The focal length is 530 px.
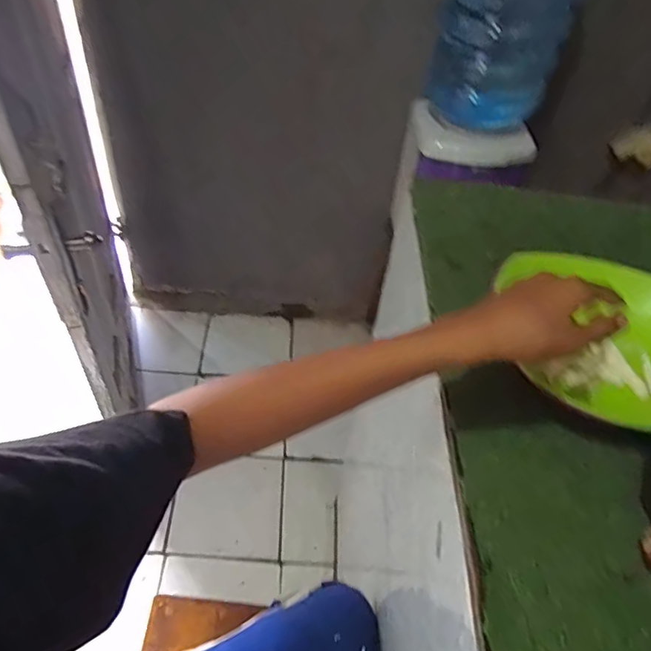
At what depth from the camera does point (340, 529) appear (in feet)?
4.76

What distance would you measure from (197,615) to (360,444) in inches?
27.39

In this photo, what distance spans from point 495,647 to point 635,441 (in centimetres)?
23.9

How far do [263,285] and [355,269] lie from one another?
0.35 metres

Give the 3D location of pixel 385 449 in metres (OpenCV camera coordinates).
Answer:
(0.168, 0.364, 1.550)

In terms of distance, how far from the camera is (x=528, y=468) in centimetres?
47.6

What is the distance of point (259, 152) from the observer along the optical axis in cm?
179.5

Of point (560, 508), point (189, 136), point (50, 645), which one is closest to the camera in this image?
point (50, 645)

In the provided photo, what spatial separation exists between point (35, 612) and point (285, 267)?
172.5 cm

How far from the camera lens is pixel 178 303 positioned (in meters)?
2.04

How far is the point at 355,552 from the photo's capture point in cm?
140.5

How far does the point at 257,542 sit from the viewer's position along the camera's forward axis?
1.43 m

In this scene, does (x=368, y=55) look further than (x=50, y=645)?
Yes

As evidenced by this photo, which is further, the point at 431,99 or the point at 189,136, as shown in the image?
the point at 189,136

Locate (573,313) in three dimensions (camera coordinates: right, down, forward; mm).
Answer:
(184, -8, 417)

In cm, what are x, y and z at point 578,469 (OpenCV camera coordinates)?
(22.0, 12.8, 48.3)

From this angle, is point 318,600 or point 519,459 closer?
point 519,459

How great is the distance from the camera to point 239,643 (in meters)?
0.59

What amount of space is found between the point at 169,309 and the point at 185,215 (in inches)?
14.94

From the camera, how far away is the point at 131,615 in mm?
1220

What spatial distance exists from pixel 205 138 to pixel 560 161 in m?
1.11

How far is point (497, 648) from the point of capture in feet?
1.20

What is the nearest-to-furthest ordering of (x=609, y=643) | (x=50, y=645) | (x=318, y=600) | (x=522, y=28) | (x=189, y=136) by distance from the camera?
(x=50, y=645)
(x=609, y=643)
(x=318, y=600)
(x=522, y=28)
(x=189, y=136)
